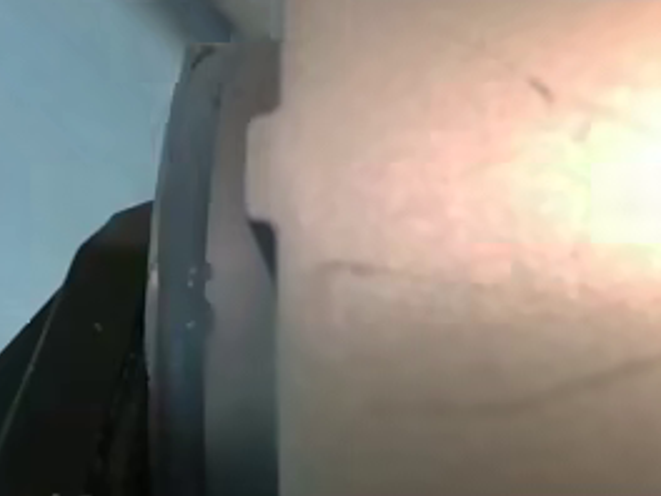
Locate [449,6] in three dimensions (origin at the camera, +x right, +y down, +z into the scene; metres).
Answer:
(0.008, -0.016, 0.065)

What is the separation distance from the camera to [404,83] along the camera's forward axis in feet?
0.21

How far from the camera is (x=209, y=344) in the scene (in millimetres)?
66

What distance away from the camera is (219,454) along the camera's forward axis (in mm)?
68

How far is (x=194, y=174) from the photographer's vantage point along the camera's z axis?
7.0 cm

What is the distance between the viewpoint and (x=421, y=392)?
0.194 ft

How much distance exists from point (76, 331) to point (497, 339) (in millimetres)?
31

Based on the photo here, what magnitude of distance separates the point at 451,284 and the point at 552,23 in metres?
0.02

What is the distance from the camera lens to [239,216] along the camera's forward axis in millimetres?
67

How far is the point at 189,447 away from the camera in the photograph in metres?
0.07

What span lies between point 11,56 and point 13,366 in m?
0.28

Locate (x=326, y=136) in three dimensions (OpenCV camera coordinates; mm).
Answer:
(0, -7, 62)

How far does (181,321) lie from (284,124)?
1.5cm

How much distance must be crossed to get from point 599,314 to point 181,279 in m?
0.03

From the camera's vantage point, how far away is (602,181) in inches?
2.39

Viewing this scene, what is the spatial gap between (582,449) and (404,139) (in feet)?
0.07

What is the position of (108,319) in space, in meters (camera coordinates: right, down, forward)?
(-0.016, 0.005, 0.074)

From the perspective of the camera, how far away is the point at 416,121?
0.203 ft
